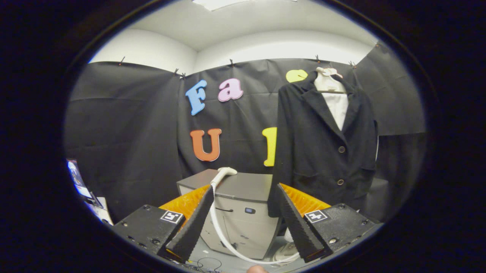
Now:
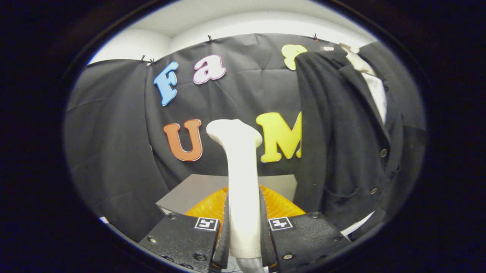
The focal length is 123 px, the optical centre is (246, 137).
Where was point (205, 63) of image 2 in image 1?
[228, 84]
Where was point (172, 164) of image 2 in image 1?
[192, 162]
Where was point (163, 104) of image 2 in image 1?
[192, 113]
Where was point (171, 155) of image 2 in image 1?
[192, 155]
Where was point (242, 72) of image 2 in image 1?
[254, 95]
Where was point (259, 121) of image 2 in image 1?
[265, 134]
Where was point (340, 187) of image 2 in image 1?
[299, 169]
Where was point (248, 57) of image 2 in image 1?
[260, 82]
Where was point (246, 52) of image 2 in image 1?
[259, 77]
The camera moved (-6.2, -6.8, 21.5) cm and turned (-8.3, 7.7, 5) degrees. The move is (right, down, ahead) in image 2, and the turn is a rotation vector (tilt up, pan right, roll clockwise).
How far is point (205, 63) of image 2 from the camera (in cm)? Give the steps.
Same point in image 1: (228, 84)
Lens distortion: too large to triangulate
Estimated depth ~ 58.5 cm
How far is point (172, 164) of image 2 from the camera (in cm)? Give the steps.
Same point in image 1: (192, 162)
Lens distortion: too large to triangulate
Estimated depth ~ 71.5 cm
